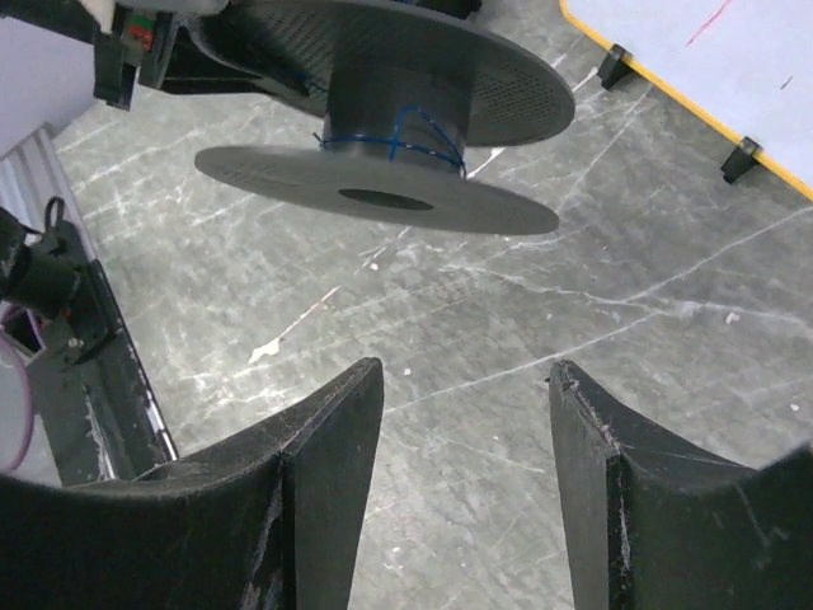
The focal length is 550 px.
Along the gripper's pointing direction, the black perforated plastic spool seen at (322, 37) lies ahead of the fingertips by 17 cm.
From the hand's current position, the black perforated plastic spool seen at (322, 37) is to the left.
